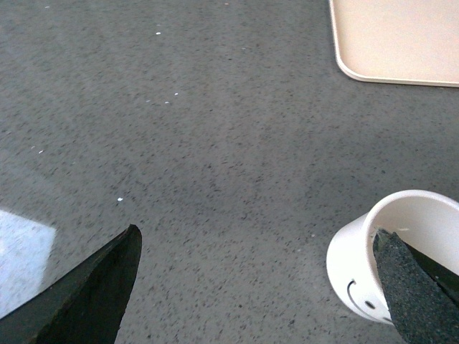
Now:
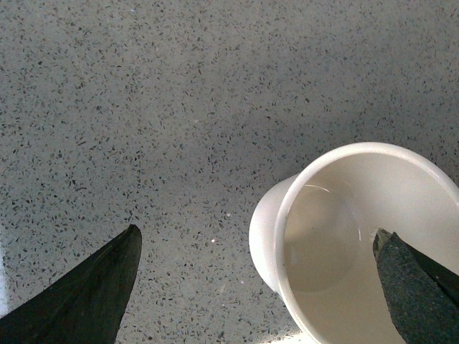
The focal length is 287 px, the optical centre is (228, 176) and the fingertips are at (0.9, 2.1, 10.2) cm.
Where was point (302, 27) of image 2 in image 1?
[386, 123]
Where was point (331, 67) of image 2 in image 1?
[405, 154]
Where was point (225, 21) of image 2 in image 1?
[332, 109]
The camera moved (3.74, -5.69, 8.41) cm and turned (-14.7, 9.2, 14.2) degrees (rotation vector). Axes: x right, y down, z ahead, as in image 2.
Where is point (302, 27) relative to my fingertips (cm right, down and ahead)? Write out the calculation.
Same point in image 1: (386, 123)
Lens distortion: small
Corrected for the turn = (386, 123) rotated by (14.7, -9.2, -14.2) degrees = (316, 15)
Shift in x = 316 - 302 = 14 px
Pixels from centre = 316 - 228 = 88 px
Depth = (focal length · move right - pixels from centre · move ahead) / shift = (287 · 3.74 - 88 · 8.41) / 14 = (1073.38 - 740.08) / 14 = 333.3 / 14 = 23.8 cm
Right of the camera = (x - centre x) · depth / focal length = (302 - 228) · 23.8 / 287 = 6.1 cm
Down from the camera = (y - centre y) · depth / focal length = (27 - 176) · 23.8 / 287 = -12.4 cm
From the fingertips = (right, down, depth) - fingertips = (6.1, -12.4, 23.8) - (0.9, 2.1, 10.2) = (5.2, -14.5, 13.6) cm
If I closed now, would that point be between the fingertips? no
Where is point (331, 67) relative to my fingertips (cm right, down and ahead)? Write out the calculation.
Same point in image 1: (405, 154)
Lens distortion: small
Corrected for the turn = (405, 154) rotated by (14.7, -9.2, -14.2) degrees = (337, 44)
Shift in y = 44 - 67 = -23 px
Pixels from centre = 44 - 176 = -132 px
Depth = (focal length · move down - pixels from centre · move ahead) / shift = (287 · (-5.69) - (-132) · 8.41) / (-23) = (-1633.03 - (-1110.12)) / (-23) = -522.91 / (-23) = 22.7 cm
Right of the camera = (x - centre x) · depth / focal length = (331 - 228) · 22.7 / 287 = 8.1 cm
Down from the camera = (y - centre y) · depth / focal length = (67 - 176) · 22.7 / 287 = -8.6 cm
From the fingertips = (right, down, depth) - fingertips = (8.1, -8.6, 22.7) - (0.9, 2.1, 10.2) = (7.2, -10.7, 12.5) cm
If I closed now, would that point be between the fingertips? no
